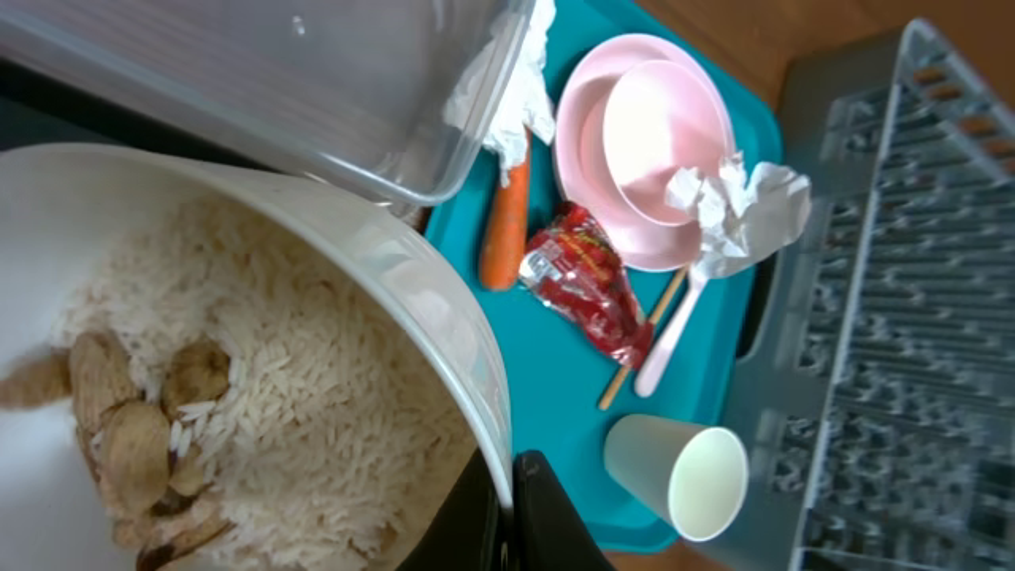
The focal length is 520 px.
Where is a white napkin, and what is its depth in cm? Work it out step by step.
Position in the image: (752, 213)
Edges: (700, 224), (809, 184)
Apparent size = √((809 - 700)² + (224 - 184)²) = 116 px
Actual size ≈ 7.8 cm
Distance = focal length × actual size / apparent size = 520 × 7.8 / 116 = 35.0 cm
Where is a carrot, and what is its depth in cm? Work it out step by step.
Position in the image: (501, 252)
Edges: (494, 290), (521, 166)
Apparent size = √((521 - 494)² + (290 - 166)²) = 127 px
Actual size ≈ 8.6 cm
Distance = focal length × actual size / apparent size = 520 × 8.6 / 127 = 35.2 cm
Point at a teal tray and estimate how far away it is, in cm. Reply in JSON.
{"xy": [559, 371], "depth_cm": 39.3}
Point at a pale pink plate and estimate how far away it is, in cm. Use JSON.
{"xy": [657, 248], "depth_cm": 42.6}
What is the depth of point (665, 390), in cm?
44.2
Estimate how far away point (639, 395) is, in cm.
42.8
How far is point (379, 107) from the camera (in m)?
0.328
